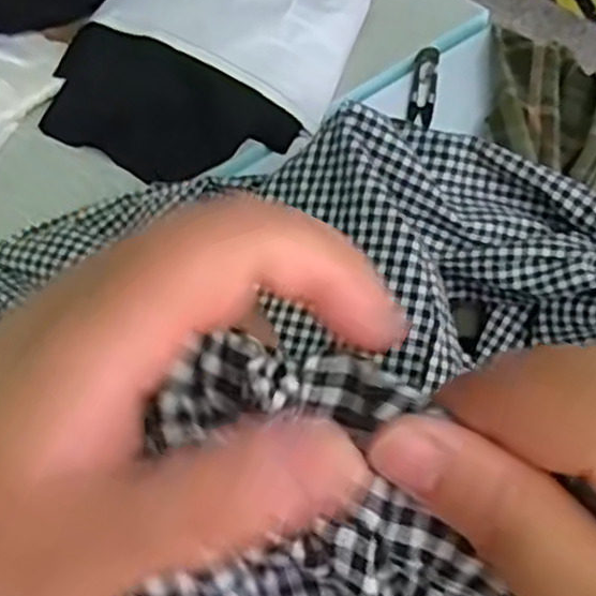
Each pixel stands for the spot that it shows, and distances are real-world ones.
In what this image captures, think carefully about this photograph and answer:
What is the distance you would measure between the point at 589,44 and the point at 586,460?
220.8 cm

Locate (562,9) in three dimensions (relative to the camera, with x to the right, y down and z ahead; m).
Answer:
(0.697, -0.764, 2.132)

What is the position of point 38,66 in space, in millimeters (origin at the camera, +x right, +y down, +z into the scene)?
(-216, -191, 652)

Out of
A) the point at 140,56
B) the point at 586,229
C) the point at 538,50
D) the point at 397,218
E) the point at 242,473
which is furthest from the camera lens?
the point at 538,50

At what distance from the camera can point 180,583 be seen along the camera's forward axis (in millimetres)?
174

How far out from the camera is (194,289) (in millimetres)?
153

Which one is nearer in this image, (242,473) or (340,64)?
(242,473)

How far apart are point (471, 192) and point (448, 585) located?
1.039 ft

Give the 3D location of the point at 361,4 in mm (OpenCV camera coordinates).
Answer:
(54, -251, 683)

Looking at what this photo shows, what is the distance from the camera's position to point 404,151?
0.427 m

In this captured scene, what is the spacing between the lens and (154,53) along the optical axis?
0.626 m

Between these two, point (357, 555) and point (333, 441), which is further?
point (357, 555)

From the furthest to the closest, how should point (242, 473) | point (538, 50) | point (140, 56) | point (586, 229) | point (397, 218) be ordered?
point (538, 50) → point (140, 56) → point (586, 229) → point (397, 218) → point (242, 473)

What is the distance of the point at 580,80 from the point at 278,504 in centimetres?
62.5

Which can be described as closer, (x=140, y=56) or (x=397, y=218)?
(x=397, y=218)

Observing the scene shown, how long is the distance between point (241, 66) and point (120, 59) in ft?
0.322

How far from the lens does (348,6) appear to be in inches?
26.57

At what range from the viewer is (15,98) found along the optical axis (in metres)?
0.624

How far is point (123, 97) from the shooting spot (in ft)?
2.047

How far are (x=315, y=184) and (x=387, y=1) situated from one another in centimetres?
41.3

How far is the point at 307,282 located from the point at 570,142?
0.525 meters

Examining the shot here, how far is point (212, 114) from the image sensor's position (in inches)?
24.21

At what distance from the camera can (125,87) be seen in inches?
24.62
